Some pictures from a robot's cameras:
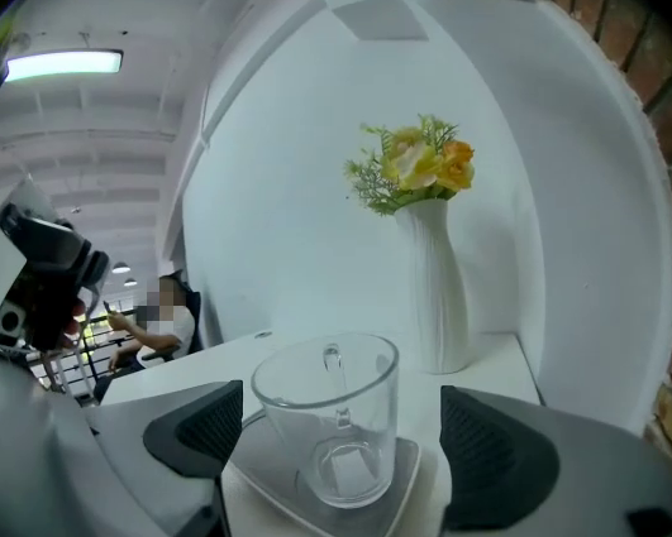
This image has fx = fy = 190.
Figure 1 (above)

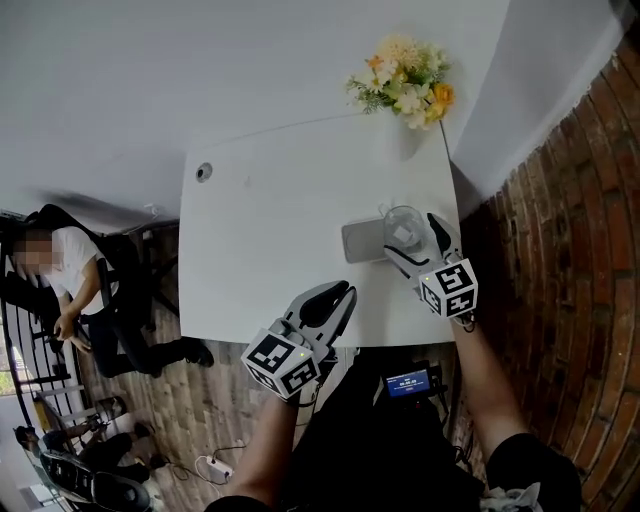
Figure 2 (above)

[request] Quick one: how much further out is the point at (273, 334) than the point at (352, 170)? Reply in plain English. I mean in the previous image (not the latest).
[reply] My estimate is 41.0 centimeters.
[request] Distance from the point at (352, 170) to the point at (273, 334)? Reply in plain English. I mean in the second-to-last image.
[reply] Around 62.2 centimeters.
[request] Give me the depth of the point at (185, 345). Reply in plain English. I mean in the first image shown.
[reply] 101.7 centimeters or so.
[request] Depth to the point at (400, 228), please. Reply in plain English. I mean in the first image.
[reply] Approximately 25.9 centimeters.
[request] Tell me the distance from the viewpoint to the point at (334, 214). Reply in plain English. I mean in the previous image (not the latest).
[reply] Roughly 49.7 centimeters.
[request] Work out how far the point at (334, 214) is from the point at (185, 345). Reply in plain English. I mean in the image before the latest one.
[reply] Estimated: 129.7 centimeters.
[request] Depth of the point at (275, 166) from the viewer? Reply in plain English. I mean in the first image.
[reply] I'd say 65.0 centimeters.
